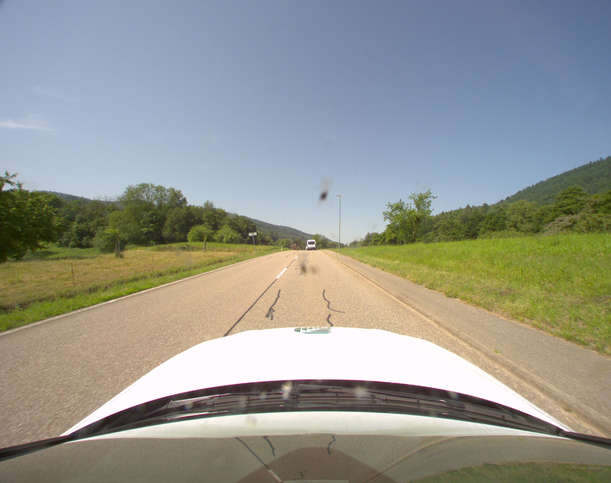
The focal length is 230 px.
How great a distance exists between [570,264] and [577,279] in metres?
0.94

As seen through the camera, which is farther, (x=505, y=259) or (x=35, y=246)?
(x=35, y=246)

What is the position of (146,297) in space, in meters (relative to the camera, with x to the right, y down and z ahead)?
(-4.51, 1.58, 6.32)

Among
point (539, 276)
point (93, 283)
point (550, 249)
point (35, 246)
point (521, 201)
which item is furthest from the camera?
point (521, 201)

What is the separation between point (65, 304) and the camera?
211 inches

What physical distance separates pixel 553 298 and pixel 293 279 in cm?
738

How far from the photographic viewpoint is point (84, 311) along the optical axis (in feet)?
16.7

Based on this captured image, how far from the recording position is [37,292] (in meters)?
6.73

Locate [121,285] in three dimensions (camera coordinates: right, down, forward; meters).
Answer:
(-6.54, 1.55, 7.97)

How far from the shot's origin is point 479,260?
796cm

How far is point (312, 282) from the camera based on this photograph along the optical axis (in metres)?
8.56

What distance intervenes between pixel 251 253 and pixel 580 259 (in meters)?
28.9

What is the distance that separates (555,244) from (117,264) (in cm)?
1897

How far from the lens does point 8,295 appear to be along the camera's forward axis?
6.21 m

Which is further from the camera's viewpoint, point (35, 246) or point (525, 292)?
point (35, 246)

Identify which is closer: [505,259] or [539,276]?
[539,276]

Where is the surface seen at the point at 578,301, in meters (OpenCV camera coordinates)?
(4.62, 1.05, 3.93)

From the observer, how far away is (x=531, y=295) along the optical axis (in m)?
4.58

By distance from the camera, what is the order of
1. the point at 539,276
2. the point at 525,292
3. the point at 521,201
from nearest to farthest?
the point at 525,292, the point at 539,276, the point at 521,201

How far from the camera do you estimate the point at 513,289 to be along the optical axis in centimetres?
514

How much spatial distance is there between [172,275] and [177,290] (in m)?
4.18

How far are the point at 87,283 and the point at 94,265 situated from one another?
4.52 m

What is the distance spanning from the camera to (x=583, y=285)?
4.26 meters
